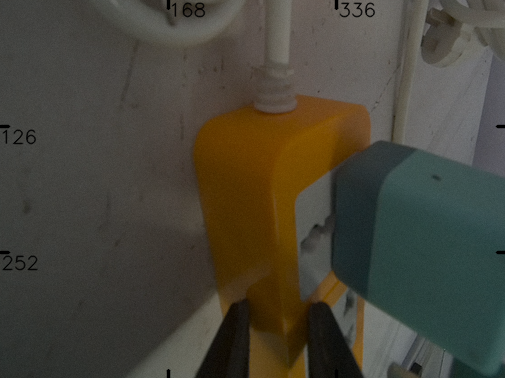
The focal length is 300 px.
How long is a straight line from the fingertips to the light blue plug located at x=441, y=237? 0.054 meters
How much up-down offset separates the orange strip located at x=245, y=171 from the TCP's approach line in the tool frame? up: 0.051 meters
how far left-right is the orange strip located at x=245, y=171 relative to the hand left: 0.009 meters
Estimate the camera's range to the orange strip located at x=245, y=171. 0.072 meters
